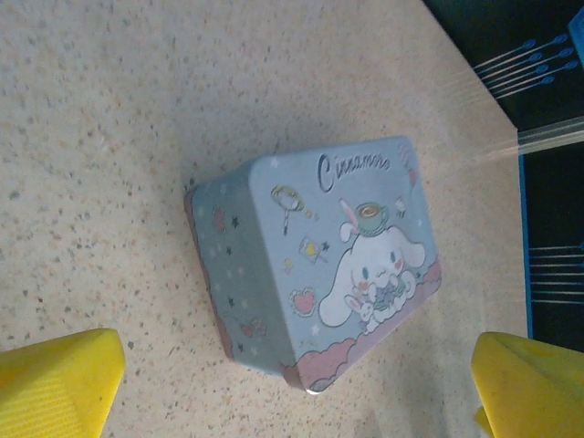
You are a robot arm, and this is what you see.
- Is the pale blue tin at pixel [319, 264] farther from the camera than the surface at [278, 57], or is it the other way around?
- That would be the surface at [278, 57].
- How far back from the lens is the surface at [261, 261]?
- I'd estimate 7.1in.
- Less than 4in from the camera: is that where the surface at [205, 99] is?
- No.
